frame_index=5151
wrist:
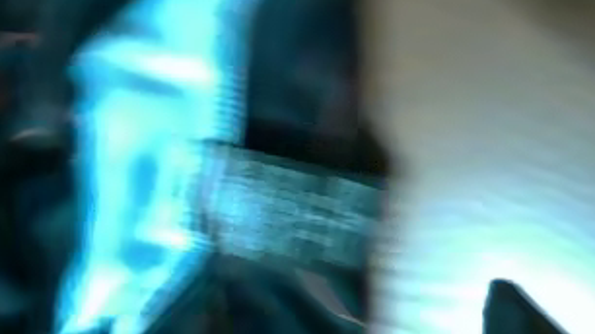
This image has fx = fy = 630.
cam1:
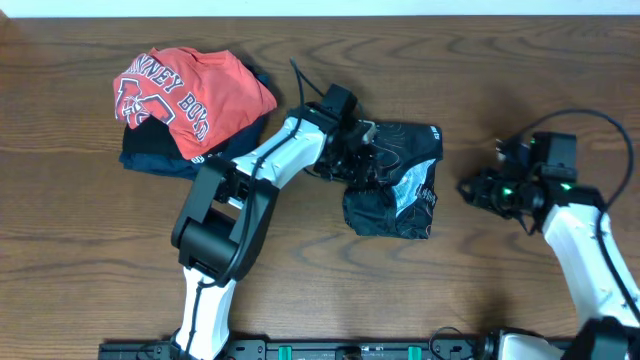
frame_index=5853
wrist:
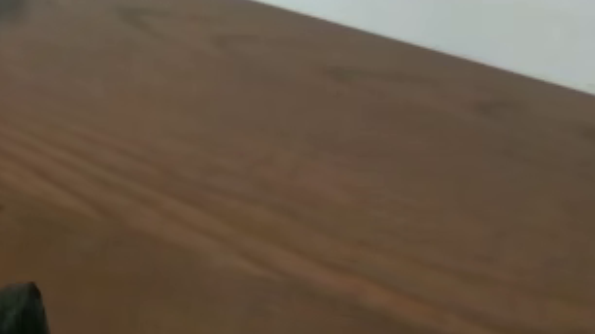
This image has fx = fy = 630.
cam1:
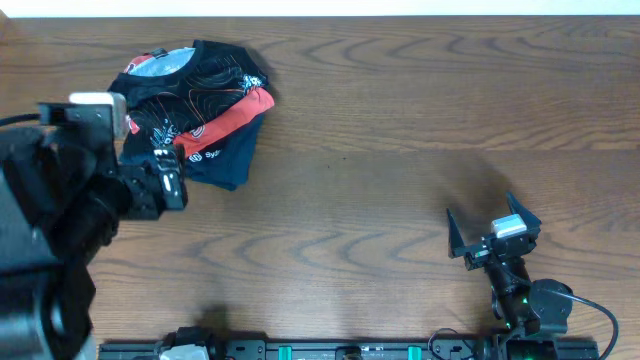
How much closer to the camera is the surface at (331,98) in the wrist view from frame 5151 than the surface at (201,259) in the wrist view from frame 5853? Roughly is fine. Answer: 0.16 m
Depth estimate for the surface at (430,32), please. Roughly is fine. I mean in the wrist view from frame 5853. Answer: 0.59 m
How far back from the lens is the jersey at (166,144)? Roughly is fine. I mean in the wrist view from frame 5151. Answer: 0.21 m
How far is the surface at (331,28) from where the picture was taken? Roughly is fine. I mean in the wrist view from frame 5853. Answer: 0.62 m
